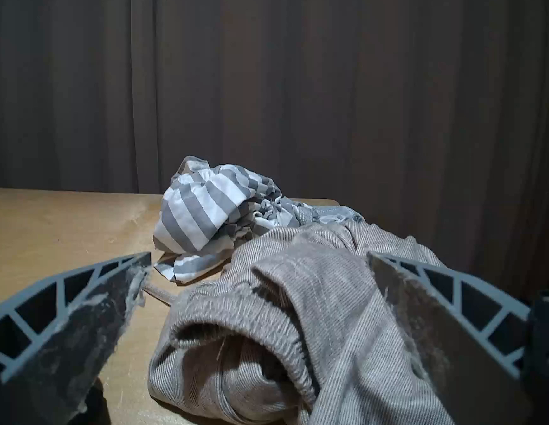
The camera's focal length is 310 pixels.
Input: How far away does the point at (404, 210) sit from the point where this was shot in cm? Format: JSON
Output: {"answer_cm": 121.3}
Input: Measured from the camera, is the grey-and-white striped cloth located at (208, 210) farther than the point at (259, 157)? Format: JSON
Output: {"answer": false}
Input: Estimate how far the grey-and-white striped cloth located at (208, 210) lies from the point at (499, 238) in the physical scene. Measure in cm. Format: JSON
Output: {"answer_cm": 136.6}
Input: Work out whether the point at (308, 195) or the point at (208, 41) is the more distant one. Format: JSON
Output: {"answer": "point at (308, 195)"}
